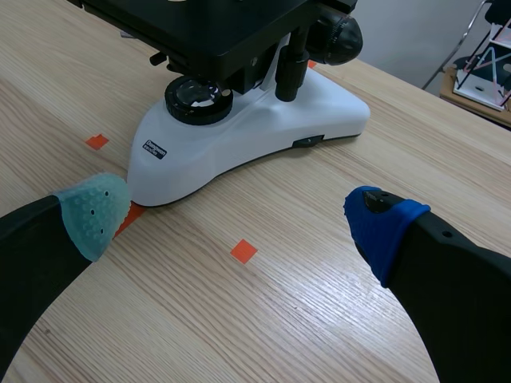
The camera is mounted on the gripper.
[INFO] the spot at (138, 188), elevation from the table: 2.8 centimetres
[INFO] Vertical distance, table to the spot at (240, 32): 18.4 centimetres
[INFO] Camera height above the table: 28.4 centimetres
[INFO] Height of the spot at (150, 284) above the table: 0.0 centimetres
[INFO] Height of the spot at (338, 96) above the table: 5.4 centimetres
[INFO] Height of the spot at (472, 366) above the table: 21.2 centimetres
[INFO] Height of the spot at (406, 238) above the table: 20.6 centimetres
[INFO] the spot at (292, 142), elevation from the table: 2.2 centimetres
